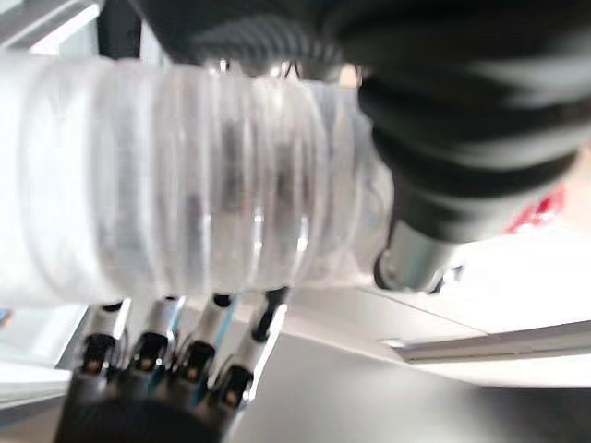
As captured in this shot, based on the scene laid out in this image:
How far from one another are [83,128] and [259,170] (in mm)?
45

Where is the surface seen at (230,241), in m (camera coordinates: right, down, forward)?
(-0.023, 0.001, 0.091)

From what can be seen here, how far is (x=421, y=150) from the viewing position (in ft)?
0.201

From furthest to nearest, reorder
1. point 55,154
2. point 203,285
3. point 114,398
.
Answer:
point 114,398
point 203,285
point 55,154

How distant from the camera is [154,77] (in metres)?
0.080

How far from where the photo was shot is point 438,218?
0.070 metres

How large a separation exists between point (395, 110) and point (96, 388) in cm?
16.2

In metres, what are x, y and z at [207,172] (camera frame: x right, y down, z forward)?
(-0.028, -0.019, 0.084)

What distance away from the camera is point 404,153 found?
0.212 feet

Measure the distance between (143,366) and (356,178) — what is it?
0.132 m

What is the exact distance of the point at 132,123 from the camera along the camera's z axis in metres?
0.074

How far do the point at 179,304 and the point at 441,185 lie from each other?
13.6 cm

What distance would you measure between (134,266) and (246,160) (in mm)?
47

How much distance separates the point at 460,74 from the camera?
0.047 meters

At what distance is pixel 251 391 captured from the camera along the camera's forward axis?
0.473ft

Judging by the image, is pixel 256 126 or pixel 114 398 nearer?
pixel 256 126

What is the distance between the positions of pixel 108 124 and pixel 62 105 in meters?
0.011

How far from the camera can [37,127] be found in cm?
6.8

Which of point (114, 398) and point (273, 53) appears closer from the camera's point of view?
point (273, 53)

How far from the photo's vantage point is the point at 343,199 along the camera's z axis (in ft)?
0.317

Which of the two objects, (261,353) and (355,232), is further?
(261,353)

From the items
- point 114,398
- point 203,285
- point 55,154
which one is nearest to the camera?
point 55,154

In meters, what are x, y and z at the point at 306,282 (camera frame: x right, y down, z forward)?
(0.002, 0.017, 0.107)
